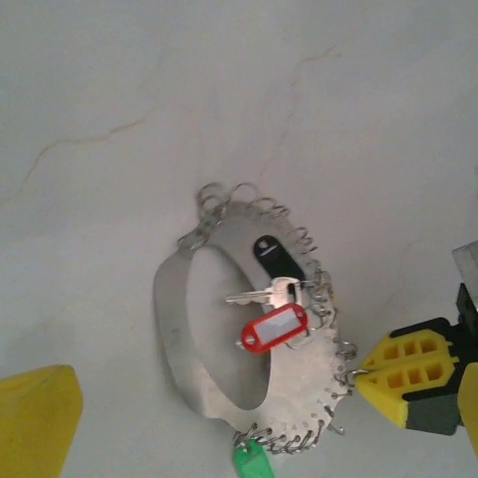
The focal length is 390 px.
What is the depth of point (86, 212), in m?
0.26
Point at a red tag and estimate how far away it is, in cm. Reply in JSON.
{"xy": [275, 328], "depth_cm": 26.6}
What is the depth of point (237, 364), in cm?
28.0
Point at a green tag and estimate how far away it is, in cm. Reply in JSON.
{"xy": [250, 458], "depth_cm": 25.9}
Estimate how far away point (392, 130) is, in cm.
42.0
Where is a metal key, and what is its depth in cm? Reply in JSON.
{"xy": [277, 294], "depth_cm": 28.3}
